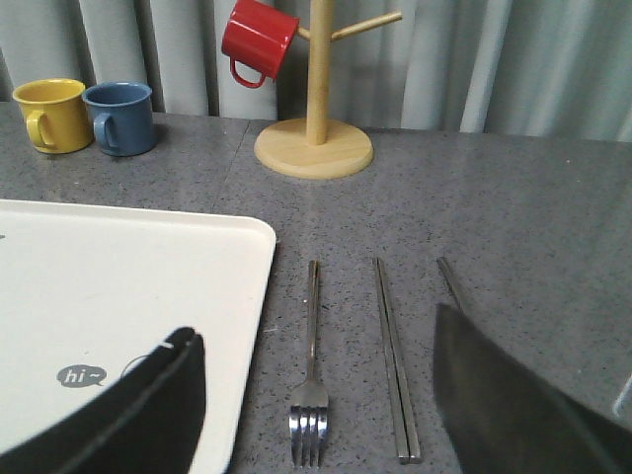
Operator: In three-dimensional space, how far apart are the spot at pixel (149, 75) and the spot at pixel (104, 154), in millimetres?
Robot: About 172 millimeters
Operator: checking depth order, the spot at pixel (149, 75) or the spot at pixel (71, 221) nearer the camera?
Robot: The spot at pixel (71, 221)
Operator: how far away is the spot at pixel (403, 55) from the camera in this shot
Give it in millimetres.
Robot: About 641 millimeters
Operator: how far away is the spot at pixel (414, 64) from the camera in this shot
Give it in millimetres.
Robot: About 634 millimeters
